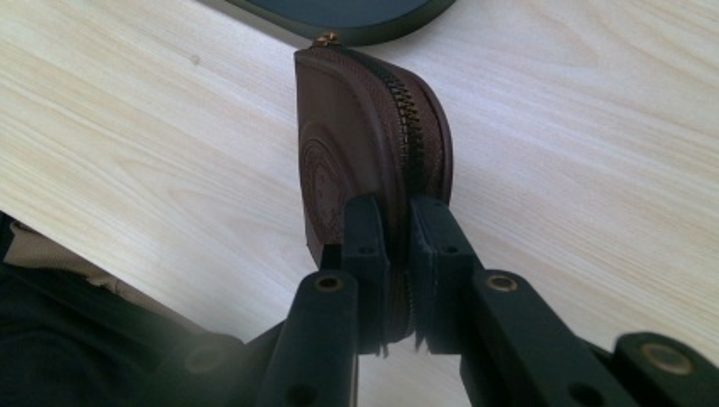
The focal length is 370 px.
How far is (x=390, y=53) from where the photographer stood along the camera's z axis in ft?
0.661

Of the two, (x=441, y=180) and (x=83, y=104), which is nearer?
(x=441, y=180)

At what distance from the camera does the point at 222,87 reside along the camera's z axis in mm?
219

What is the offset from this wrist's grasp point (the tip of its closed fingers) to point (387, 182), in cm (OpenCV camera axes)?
(-0.1, -1.2, -1.0)

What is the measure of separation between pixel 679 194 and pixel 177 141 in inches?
11.06

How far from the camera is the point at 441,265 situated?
76 mm

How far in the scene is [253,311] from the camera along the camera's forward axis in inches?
9.08

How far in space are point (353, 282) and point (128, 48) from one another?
23.6 centimetres

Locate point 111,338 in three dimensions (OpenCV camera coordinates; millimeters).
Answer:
(-198, 108, 292)

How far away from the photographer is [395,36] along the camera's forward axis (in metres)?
0.196

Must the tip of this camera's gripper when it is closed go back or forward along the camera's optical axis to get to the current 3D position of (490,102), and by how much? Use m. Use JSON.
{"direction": "forward", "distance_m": 0.084}

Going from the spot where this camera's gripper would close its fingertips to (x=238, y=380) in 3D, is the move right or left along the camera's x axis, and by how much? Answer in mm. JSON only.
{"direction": "left", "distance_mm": 26}

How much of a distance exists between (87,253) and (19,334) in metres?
0.124

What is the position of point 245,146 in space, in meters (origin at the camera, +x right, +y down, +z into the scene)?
(-0.068, -0.034, 0.220)

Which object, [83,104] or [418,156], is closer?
[418,156]

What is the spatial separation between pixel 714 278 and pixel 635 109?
0.097 meters

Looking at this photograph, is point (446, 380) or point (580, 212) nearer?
point (580, 212)

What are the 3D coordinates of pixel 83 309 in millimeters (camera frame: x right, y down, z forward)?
(-224, 87, 298)

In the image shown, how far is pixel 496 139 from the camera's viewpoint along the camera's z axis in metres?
0.198

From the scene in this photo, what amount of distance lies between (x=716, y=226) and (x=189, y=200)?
291mm

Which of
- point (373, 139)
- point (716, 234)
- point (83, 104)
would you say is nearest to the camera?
point (373, 139)

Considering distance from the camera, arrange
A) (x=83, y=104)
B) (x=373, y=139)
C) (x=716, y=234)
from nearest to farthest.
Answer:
(x=373, y=139) → (x=716, y=234) → (x=83, y=104)

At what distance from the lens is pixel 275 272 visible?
226 millimetres

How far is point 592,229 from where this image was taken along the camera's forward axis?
0.196 meters

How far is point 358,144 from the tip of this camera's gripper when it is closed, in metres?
0.026

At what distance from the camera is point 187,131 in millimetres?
225

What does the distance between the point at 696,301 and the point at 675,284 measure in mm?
13
